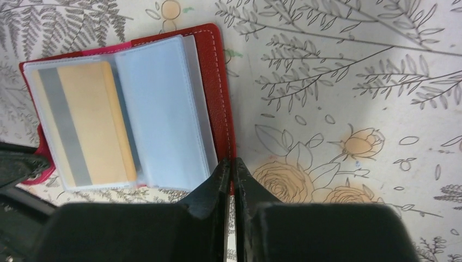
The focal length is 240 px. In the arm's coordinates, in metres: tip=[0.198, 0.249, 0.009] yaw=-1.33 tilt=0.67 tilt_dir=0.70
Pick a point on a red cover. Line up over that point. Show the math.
Red cover: at (206, 32)
Spot straight below the gripper: (234, 159)
Gap right in the image ≈ -0.015 m
Gap up in the image ≈ 0.077 m
Image right, in the arm's axes = (cos(yaw), sin(yaw)) = (cos(-1.33), sin(-1.33)) = (0.238, -0.971)
Image up, in the arm's axes = (-sin(yaw), cos(yaw)) = (0.971, 0.238)
Move = gap right * image right + gap up * image up = -0.015 * (0.238, -0.971) + 0.077 * (0.971, 0.238) = (0.071, 0.033) m
Target = tip + move = (0.198, 0.249) + (0.071, 0.033) = (0.269, 0.282) m
Distance to move = sqrt(0.071^2 + 0.033^2) = 0.078 m
Lined up before moving (within 0.02 m)? 0.078 >= 0.02, so no
